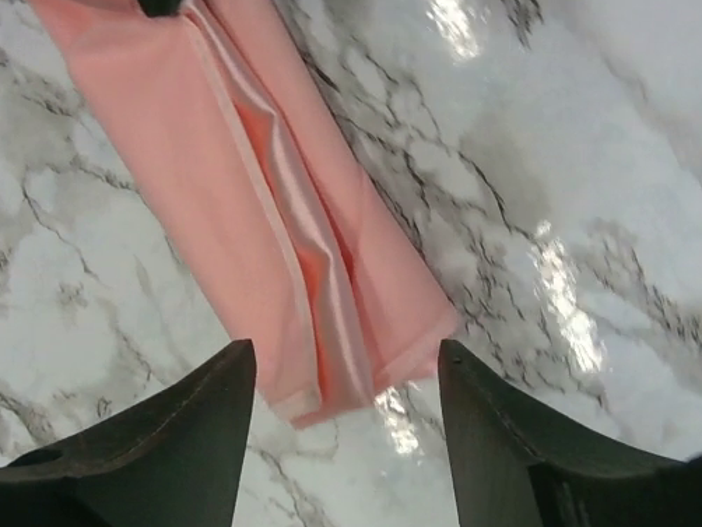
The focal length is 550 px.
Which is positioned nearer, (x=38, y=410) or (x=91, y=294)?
(x=91, y=294)

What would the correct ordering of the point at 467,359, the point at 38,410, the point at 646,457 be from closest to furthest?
the point at 646,457
the point at 467,359
the point at 38,410

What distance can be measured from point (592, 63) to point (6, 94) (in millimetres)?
250

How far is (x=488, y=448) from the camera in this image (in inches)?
3.64

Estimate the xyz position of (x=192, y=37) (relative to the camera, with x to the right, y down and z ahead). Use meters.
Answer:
(-0.061, -0.087, 0.215)

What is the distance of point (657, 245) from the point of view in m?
0.21

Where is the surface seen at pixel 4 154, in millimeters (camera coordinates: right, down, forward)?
(-161, -51, 260)

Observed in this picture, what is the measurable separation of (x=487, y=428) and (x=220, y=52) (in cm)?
17.7

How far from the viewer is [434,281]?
222mm

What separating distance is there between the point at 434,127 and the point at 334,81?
0.143 feet

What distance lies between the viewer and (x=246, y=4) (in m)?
0.21

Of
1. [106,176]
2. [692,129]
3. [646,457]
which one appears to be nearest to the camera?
[646,457]

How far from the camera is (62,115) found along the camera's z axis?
0.818 feet

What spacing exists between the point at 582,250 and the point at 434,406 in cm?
9.4

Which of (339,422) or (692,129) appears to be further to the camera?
(339,422)

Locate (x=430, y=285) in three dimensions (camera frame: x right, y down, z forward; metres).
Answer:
(0.032, 0.009, 0.220)

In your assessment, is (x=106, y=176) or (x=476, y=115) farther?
(x=106, y=176)

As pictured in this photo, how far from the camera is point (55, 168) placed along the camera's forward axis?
0.842 feet

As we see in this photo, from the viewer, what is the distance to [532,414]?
9.1cm

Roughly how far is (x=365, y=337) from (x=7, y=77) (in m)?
0.20

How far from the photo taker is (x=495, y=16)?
0.667ft

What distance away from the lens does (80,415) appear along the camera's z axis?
0.29 metres

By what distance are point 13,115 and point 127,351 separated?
121 mm
